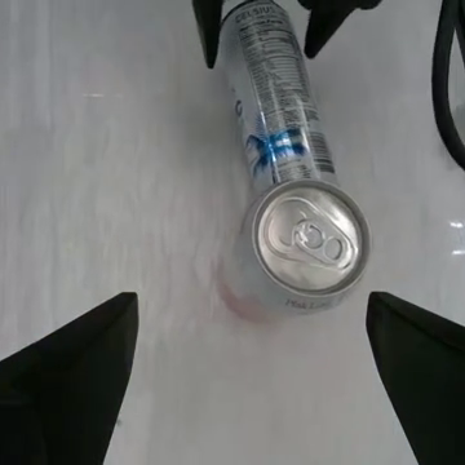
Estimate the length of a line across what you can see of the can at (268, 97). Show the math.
True span ≈ 5.2 cm
Opposite edges: (235, 107), (309, 87)
Span in the image = √((309 - 235)² + (107 - 87)²) = 77 px
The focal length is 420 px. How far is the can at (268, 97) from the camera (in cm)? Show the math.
Distance from the camera = focal length × true span / span in the image = 420 × 5.2 / 77 = 28.4 cm
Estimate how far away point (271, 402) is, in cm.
28.6
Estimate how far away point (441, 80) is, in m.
0.36
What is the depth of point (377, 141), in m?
0.34
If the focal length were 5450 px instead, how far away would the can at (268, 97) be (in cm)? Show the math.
Distance from the camera = focal length × true span / span in the image = 5450 × 5.2 / 77 = 368.1 cm
